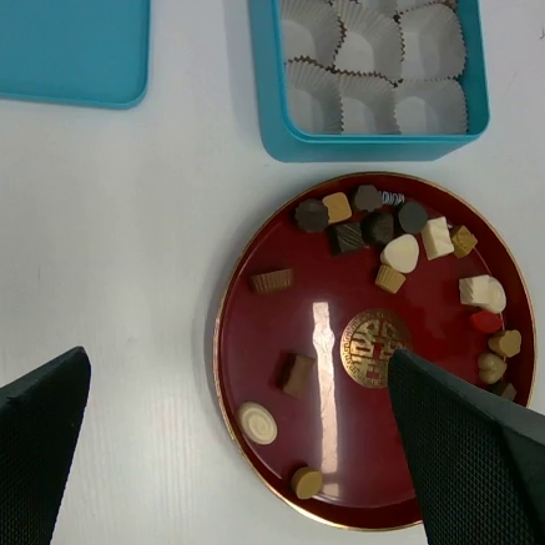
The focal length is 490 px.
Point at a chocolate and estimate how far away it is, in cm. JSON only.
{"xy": [311, 212], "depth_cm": 39.9}
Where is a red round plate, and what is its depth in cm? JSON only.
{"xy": [338, 430], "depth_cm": 41.9}
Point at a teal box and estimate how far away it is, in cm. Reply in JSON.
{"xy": [288, 144], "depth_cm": 38.6}
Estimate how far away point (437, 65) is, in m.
0.439
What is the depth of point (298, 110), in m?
0.416
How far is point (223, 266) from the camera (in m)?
0.401
